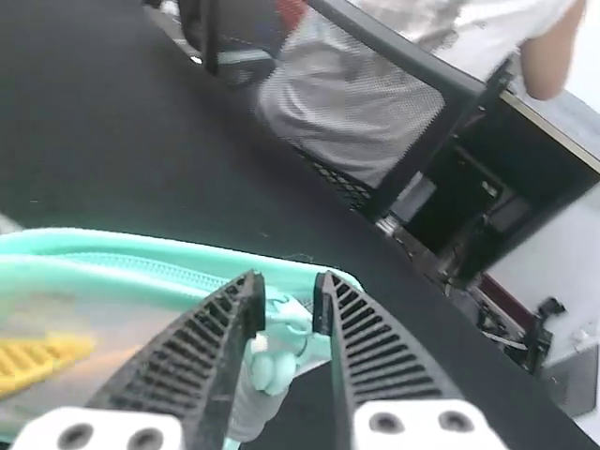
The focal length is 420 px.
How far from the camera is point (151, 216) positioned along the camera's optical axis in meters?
0.37

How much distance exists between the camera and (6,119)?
36.4cm

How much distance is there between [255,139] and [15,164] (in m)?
0.24

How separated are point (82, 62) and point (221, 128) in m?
0.16

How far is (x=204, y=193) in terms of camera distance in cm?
41.4

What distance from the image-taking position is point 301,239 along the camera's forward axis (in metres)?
0.44

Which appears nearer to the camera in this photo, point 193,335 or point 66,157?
point 193,335

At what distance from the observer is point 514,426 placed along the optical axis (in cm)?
41.5

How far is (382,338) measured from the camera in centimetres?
10.4

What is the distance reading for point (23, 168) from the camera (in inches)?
13.59

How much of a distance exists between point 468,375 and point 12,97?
50.7cm

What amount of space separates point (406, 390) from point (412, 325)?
0.36m

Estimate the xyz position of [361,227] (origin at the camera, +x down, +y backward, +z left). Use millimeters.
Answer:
(2, -489, -61)

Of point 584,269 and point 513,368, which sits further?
point 584,269

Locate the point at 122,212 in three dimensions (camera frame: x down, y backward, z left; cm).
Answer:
(-1.1, -36.1, 15.9)

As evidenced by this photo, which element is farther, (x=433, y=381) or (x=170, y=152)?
(x=170, y=152)

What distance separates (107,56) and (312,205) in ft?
0.92

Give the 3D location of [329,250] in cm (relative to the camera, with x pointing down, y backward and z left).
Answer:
(2.7, -44.4, -2.1)

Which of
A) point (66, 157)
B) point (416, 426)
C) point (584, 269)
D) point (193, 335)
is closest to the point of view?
point (416, 426)

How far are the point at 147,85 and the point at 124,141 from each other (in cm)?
9.6

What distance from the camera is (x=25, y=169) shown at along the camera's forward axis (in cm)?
34.6

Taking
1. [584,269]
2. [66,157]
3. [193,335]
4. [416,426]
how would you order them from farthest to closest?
[584,269] → [66,157] → [193,335] → [416,426]

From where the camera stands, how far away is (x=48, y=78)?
414 mm
